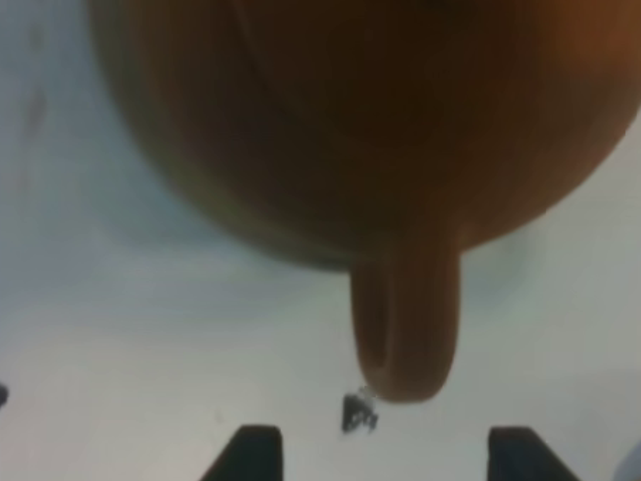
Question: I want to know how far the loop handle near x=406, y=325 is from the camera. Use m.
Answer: approx. 0.130 m

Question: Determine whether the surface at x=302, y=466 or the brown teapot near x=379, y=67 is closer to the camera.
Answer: the brown teapot near x=379, y=67

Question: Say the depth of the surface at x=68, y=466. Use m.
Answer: approx. 0.186 m

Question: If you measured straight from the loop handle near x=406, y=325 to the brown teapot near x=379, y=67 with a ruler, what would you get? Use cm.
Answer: approx. 4.0 cm

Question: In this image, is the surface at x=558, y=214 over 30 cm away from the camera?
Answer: no

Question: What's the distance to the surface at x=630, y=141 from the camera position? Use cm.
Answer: approx. 18.7 cm

